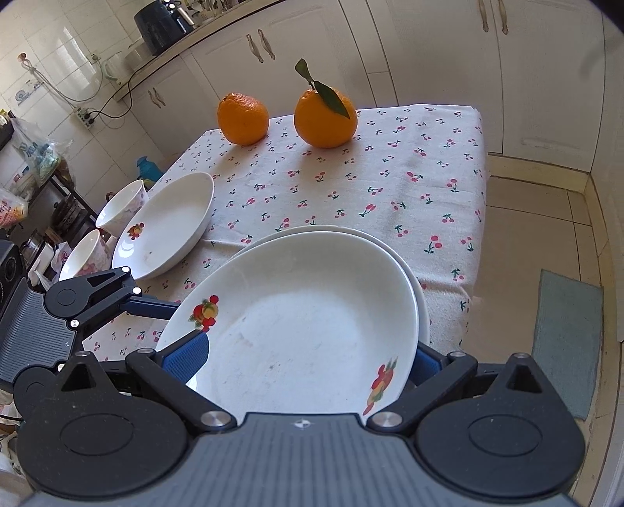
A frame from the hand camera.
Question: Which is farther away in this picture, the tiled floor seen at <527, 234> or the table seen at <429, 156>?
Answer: the tiled floor

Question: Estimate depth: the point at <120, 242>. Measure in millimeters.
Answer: 368 mm

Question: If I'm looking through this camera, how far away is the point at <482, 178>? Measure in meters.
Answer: 0.244 m

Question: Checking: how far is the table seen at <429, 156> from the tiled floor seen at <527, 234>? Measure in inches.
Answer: 28.7 in

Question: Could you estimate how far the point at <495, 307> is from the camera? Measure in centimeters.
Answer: 66.0 cm

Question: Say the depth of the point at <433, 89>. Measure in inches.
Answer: 30.0 in

